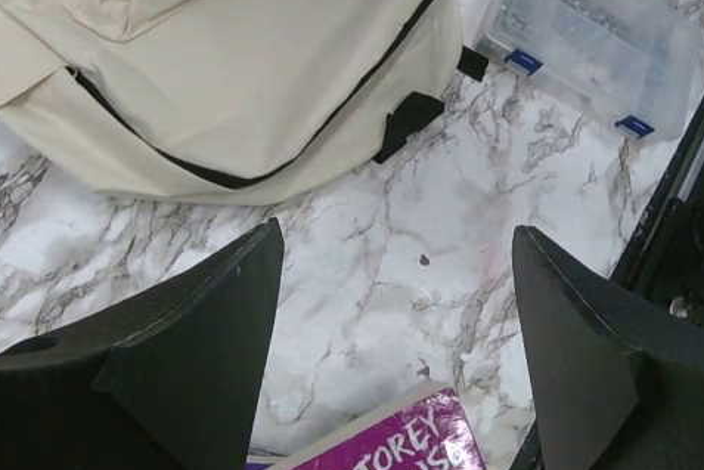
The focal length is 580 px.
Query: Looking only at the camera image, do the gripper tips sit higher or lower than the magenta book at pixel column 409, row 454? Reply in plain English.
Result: In the camera image, the gripper tips appear higher than the magenta book at pixel column 409, row 454.
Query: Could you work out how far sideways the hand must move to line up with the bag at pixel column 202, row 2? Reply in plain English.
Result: From here, 15.0 centimetres to the left.
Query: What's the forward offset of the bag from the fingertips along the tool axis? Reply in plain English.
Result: Roughly 27.3 centimetres ahead of the tips.
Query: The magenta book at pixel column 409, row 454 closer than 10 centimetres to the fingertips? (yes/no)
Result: No
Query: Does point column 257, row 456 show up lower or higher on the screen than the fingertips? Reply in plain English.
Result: Point column 257, row 456 is lower in the camera image.
